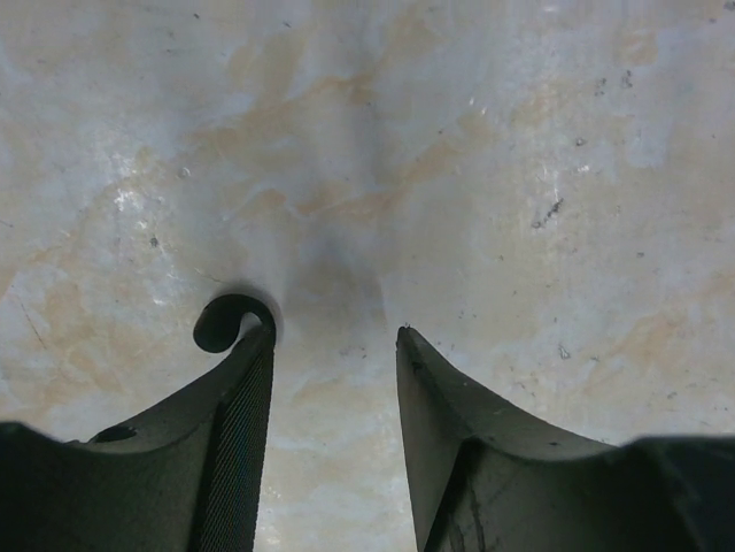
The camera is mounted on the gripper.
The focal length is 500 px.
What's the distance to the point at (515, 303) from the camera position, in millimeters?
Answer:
I'd say 166 millimeters.
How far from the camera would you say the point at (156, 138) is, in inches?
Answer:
I'd estimate 5.4 inches.
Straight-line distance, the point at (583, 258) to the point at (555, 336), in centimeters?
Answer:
Roughly 2.9 centimeters in a straight line.
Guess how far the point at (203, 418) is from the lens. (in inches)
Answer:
The camera is 3.1 inches from the point at (203, 418).
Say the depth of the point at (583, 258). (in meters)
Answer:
Looks like 0.161 meters.
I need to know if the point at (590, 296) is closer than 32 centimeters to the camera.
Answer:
yes
